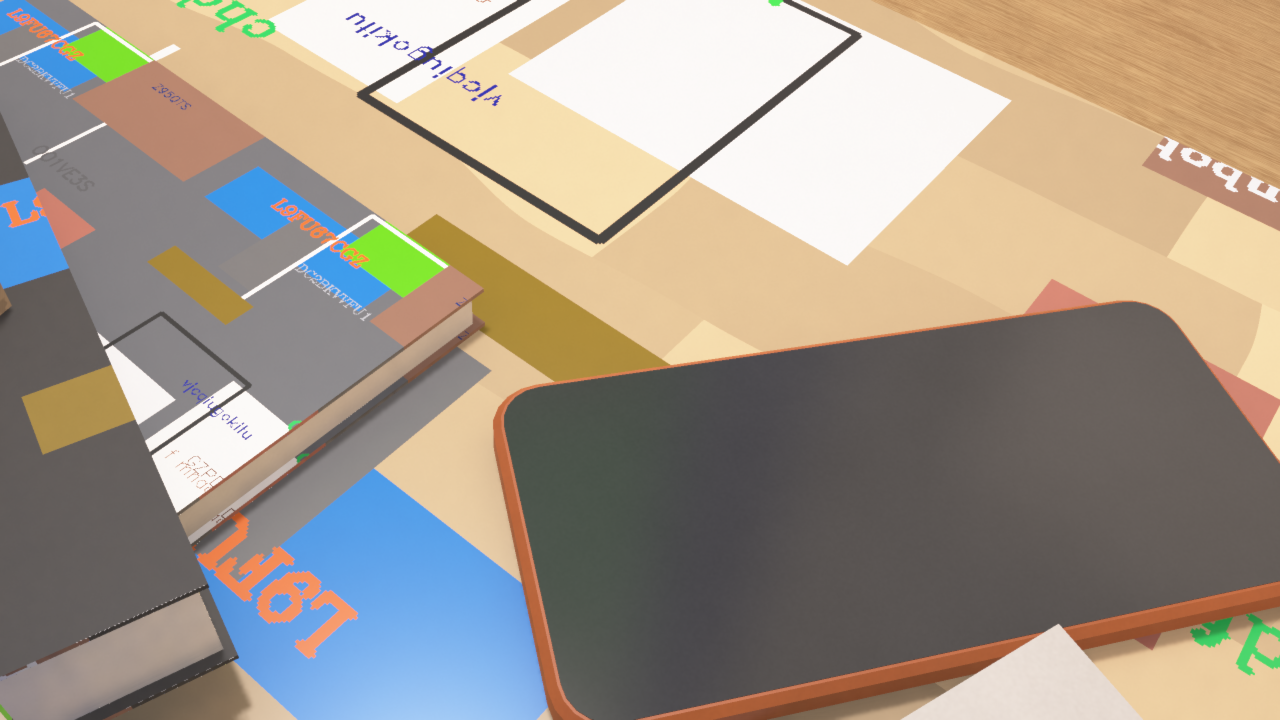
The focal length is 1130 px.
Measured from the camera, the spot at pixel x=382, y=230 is 9.2 inches away.
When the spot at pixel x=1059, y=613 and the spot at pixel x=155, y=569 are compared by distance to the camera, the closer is the spot at pixel x=155, y=569.
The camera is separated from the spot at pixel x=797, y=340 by 9.4 inches.
